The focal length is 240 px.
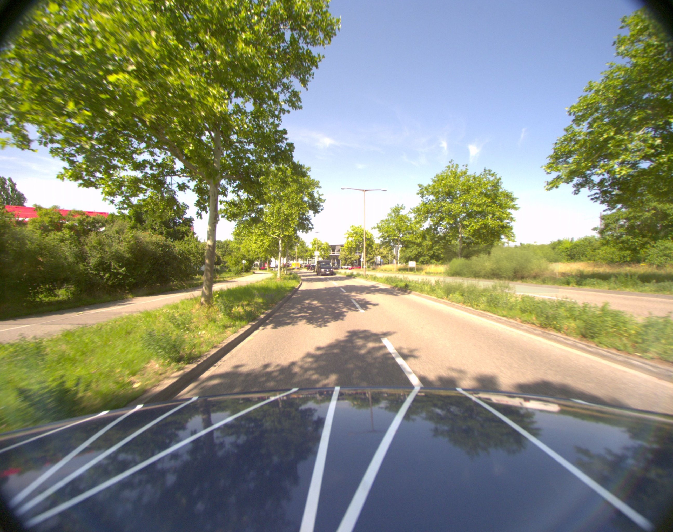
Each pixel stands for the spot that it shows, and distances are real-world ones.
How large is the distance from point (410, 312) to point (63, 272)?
13144 millimetres

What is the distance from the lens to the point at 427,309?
337 inches

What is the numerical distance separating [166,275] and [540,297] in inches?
811

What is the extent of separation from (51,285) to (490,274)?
2022 centimetres

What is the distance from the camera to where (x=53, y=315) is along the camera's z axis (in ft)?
27.8

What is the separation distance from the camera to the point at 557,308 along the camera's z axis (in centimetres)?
558

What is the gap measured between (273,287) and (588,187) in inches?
722

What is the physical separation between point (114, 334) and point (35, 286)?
7.20 m

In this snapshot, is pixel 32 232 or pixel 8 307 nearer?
pixel 8 307

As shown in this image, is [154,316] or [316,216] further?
[316,216]

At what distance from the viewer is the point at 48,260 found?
1079 centimetres

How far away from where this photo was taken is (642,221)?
2328cm

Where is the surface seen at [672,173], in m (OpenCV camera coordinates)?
(13.92, -3.95, 9.82)

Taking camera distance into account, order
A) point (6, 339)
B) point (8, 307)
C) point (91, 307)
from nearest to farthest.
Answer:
point (6, 339)
point (8, 307)
point (91, 307)

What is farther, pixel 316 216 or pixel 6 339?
pixel 316 216

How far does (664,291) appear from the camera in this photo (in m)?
8.86

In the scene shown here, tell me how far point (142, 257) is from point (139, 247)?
1.98ft

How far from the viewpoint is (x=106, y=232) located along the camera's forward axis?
41.7 feet

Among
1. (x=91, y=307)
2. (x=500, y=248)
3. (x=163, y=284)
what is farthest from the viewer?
(x=500, y=248)

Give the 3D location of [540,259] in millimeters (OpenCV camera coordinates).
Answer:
(9189, -432, 10737)

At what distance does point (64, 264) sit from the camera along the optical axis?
1050 cm

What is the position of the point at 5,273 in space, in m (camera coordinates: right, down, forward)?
(-11.08, 0.16, 7.88)

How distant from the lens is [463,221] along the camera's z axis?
22.8 meters
